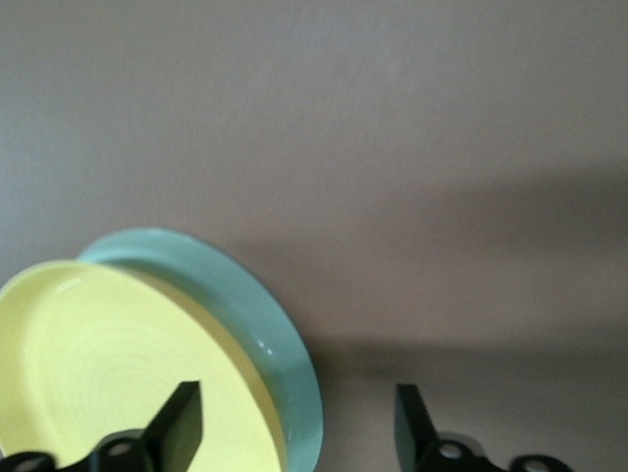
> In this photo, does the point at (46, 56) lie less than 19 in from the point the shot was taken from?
Yes
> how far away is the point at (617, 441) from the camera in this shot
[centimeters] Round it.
17 cm
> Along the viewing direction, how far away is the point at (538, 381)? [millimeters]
181 mm
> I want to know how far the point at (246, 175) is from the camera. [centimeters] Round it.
21 cm
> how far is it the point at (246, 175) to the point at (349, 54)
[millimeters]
70 mm
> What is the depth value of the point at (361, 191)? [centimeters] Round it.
19 cm
